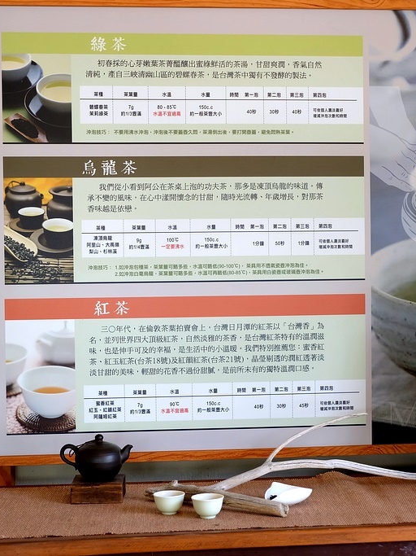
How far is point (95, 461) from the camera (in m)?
2.06
